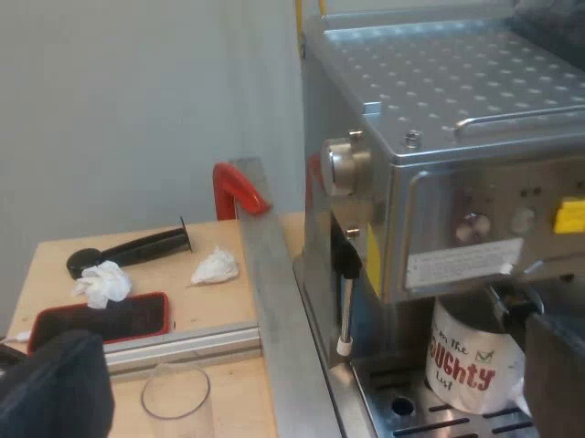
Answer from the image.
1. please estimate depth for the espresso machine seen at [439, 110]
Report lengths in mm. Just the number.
320
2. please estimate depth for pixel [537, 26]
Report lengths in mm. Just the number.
411
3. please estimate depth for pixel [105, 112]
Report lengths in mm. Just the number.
995
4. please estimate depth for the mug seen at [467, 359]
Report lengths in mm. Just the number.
432
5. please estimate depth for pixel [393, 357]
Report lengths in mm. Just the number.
517
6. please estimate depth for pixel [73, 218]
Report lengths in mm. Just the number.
1099
